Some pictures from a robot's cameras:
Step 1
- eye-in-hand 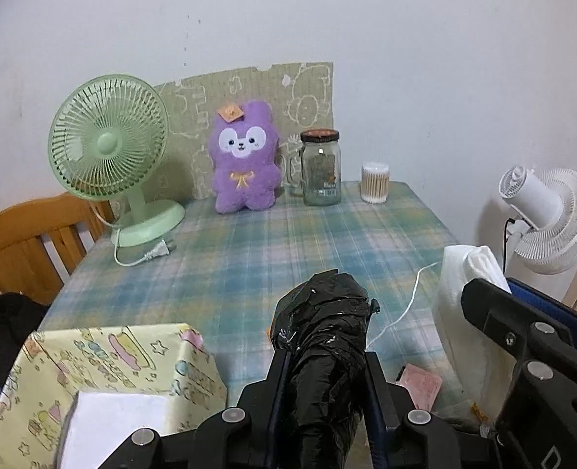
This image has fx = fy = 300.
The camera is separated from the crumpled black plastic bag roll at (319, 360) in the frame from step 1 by 0.09 m.
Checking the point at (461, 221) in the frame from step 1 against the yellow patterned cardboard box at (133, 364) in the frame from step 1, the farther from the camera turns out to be the point at (461, 221) in the frame from step 1.
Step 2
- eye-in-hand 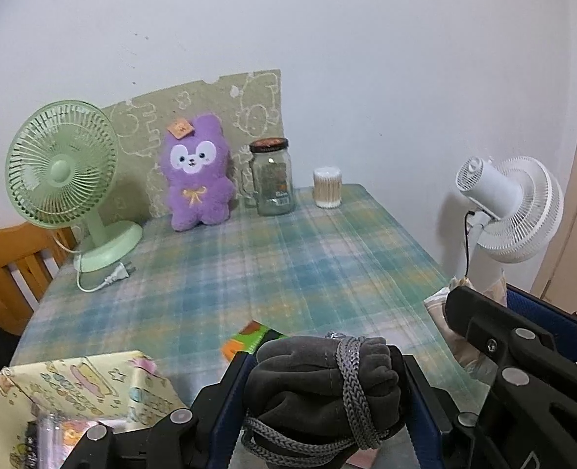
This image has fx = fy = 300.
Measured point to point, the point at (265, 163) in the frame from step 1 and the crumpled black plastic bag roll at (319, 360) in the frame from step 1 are 0.52 m apart.
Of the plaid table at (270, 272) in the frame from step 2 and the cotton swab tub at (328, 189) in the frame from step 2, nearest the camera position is the plaid table.
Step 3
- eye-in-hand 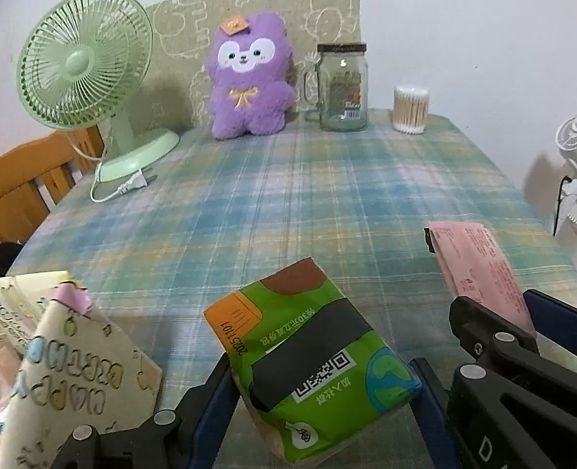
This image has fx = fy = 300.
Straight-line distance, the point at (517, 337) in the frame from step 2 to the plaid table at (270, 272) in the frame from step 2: 0.38 m.
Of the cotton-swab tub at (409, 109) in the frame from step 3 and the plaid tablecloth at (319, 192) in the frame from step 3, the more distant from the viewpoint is the cotton-swab tub.
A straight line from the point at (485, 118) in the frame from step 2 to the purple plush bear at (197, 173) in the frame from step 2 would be 0.75 m long.
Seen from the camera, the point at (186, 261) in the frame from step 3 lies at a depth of 0.25 m.
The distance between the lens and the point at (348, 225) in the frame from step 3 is 0.26 m.
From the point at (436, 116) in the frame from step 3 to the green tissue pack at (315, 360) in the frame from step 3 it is 0.56 m.
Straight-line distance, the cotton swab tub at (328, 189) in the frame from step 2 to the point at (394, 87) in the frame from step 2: 0.31 m.
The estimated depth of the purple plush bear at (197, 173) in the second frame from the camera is 0.54 m.
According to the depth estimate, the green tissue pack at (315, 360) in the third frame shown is 0.09 m from the camera.
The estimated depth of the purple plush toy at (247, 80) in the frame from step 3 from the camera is 0.41 m.
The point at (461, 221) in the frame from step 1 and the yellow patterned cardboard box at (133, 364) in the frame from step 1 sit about 0.82 m from each other.
